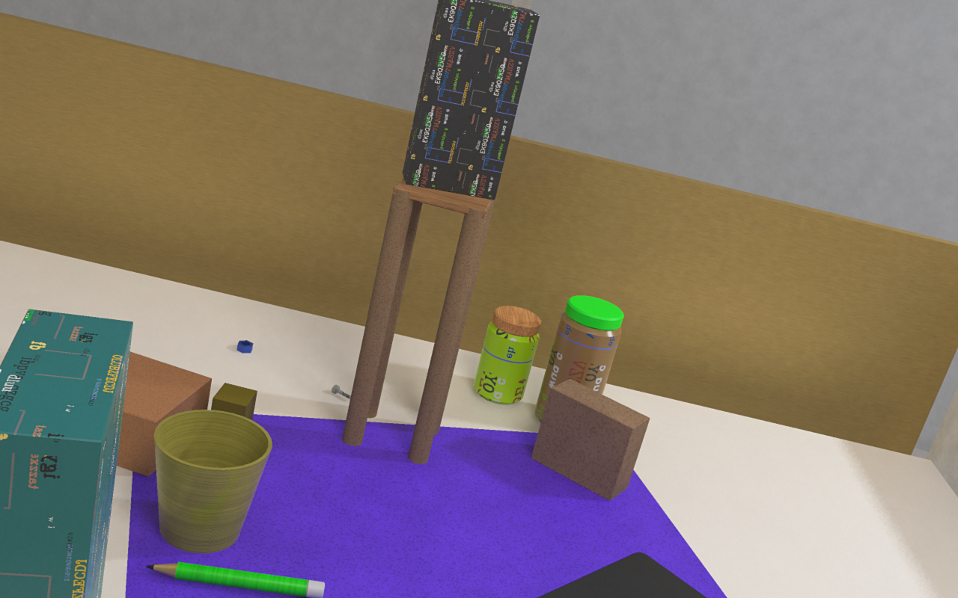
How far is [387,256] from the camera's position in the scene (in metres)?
0.941

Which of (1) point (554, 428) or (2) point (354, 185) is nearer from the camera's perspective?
(1) point (554, 428)

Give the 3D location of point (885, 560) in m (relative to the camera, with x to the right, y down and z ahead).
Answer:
(0.416, 0.269, 1.041)

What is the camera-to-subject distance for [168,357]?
3.593ft

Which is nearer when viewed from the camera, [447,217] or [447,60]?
[447,60]

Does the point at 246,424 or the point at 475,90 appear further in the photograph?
the point at 475,90

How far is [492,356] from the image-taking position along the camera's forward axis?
1153 millimetres

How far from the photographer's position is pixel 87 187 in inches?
52.95

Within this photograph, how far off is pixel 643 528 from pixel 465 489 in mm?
177

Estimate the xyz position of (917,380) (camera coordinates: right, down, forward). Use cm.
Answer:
(59.0, 10.9, 136.7)

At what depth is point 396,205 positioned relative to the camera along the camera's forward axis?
924 mm

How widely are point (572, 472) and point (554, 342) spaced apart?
0.154 metres

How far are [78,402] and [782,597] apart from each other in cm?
66.4

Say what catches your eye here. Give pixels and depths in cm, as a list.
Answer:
- jar [582, 346]: 109.6 cm

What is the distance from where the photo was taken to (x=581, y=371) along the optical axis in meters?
1.105

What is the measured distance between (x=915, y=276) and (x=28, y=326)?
1.094 m

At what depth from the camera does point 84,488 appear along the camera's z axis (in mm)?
533

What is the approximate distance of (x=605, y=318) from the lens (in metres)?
1.088
